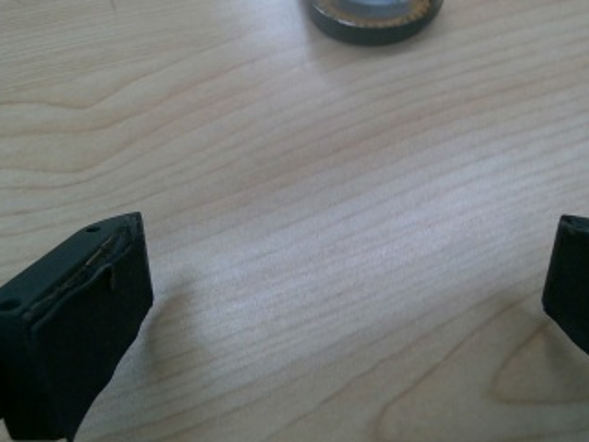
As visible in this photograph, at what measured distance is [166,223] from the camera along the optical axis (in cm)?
11.2

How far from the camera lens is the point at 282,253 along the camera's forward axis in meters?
0.106

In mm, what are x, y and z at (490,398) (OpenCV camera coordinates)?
(44, 40, 88)

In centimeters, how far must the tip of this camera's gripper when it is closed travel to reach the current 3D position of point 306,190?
1.5

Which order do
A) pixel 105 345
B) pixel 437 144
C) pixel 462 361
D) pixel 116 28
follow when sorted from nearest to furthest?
pixel 105 345
pixel 462 361
pixel 437 144
pixel 116 28

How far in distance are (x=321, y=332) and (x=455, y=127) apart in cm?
7.4

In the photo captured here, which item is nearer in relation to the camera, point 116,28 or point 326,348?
point 326,348

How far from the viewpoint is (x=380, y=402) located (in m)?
0.089

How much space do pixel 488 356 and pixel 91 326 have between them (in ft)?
0.278

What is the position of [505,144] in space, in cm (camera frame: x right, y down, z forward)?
(6.3, -2.3, 11.8)

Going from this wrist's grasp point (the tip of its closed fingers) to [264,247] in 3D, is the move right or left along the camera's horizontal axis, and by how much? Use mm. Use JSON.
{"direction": "left", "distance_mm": 21}

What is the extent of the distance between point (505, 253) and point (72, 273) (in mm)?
99

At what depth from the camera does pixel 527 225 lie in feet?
0.348

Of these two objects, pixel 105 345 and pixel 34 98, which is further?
pixel 34 98

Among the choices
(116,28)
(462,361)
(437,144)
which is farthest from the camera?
(116,28)

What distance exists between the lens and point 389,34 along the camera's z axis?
0.133 m

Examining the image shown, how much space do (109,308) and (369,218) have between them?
2.65 inches

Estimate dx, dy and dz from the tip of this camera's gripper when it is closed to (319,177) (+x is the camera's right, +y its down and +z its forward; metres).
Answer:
(-0.006, -0.015, 0.005)

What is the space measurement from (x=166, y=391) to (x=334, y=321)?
0.042 meters

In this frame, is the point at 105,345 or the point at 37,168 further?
the point at 37,168

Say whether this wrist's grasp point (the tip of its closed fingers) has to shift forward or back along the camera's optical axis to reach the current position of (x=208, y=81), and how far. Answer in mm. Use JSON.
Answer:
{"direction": "forward", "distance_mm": 23}

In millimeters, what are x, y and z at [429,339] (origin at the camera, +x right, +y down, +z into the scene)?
(32, 29, 95)

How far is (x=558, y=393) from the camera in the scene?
8.8 cm

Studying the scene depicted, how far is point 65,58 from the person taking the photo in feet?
0.468

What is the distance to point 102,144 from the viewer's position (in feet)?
0.411

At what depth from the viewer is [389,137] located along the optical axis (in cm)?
12.1
